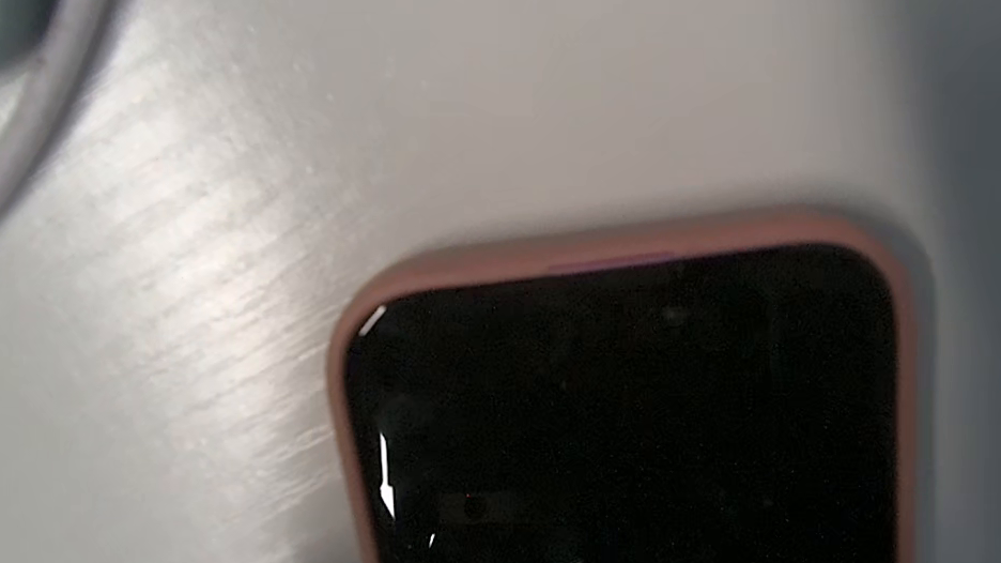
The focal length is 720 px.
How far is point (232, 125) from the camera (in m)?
0.091
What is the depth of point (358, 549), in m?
0.108
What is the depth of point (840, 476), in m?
0.099
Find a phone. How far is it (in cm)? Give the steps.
Position in the image: (627, 412)
Opposite edges: (362, 552), (910, 547)
Size in the image = √((910 − 362)² + (552 − 547)²) = 548 px
Physical size ≈ 7.7 cm
Depth = focal length × physical size ÷ size in the image = 720 × 7.7 ÷ 548 = 10.1 cm
